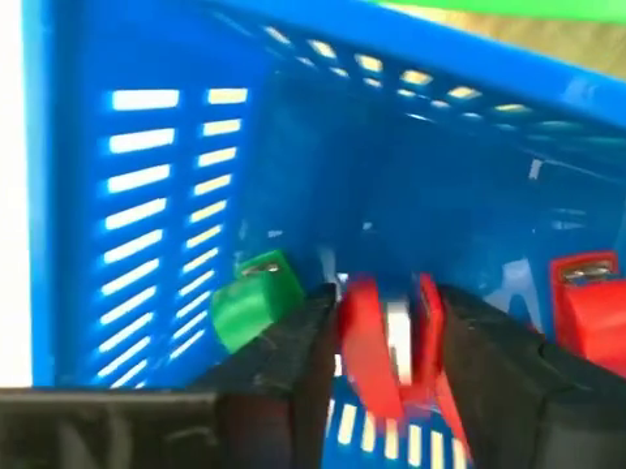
Check the photo: how much farther is the point at (x=18, y=347) than the point at (x=489, y=300)?
4.7 cm
Report the point-to-point distance between the point at (x=178, y=248) and the point at (x=347, y=97).
5.4 cm
Checking: how far is the point at (x=178, y=248) from my camera right now?
9.9 cm
Check the photo: how much farther is the point at (x=347, y=97) than the point at (x=127, y=95)?
3.6 cm
distance camera the point at (x=101, y=173)
6.9 cm
In this image, is the point at (x=275, y=259) over 25 cm away from the camera? (yes/no)
no
I want to know how far the point at (x=18, y=347) is from the point at (x=127, y=95).
13.6 cm
